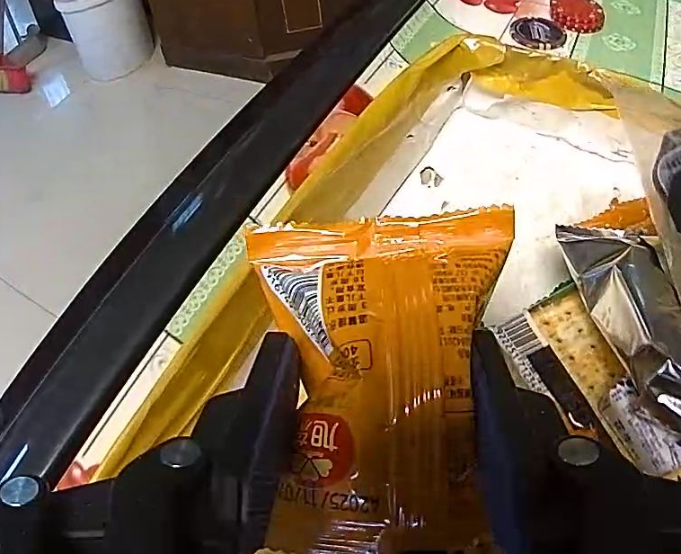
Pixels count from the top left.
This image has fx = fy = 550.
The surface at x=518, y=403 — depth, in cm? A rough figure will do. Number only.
9
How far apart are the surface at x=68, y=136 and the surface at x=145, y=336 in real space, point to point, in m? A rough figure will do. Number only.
1.58
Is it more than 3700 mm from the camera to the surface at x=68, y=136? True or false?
false
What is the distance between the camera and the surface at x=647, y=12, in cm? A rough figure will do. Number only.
32
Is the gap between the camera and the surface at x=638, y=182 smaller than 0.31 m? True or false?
true
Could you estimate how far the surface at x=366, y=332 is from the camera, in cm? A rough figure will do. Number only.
11
